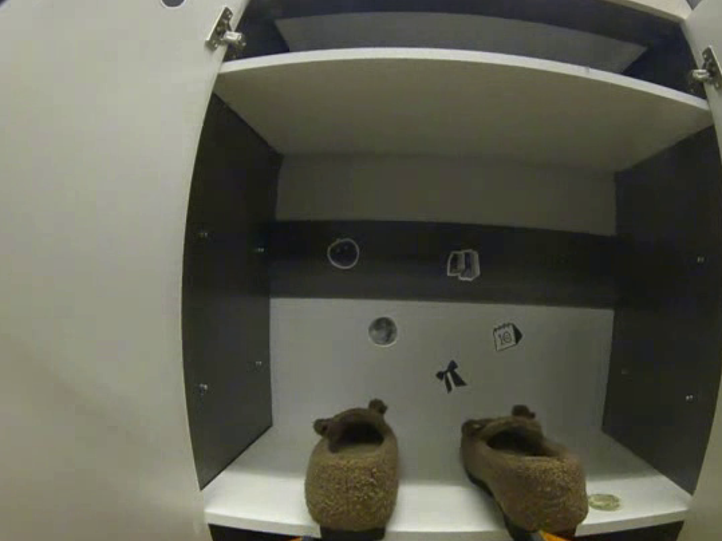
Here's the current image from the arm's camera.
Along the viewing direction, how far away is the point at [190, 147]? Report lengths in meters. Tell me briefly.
Looks like 0.327 m.
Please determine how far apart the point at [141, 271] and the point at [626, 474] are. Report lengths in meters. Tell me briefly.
Straight line: 0.511 m.
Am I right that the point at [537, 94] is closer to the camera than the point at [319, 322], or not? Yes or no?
yes
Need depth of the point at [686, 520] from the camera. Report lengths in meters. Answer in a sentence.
The depth is 0.246 m.
